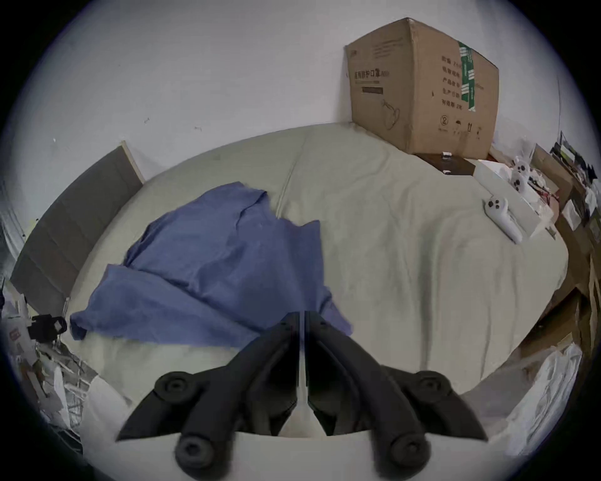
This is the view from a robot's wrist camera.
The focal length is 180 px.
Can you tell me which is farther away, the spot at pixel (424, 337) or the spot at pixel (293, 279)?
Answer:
the spot at pixel (293, 279)
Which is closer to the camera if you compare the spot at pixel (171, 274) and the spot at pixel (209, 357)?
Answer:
The spot at pixel (209, 357) is the nearer one.
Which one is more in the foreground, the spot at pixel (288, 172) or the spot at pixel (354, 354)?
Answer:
That would be the spot at pixel (354, 354).
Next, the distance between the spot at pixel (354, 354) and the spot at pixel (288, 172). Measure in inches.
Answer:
Looks like 18.1 inches.
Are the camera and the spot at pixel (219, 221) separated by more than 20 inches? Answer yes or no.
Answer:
No.
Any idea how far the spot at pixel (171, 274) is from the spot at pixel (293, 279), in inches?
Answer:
About 8.8 inches apart.
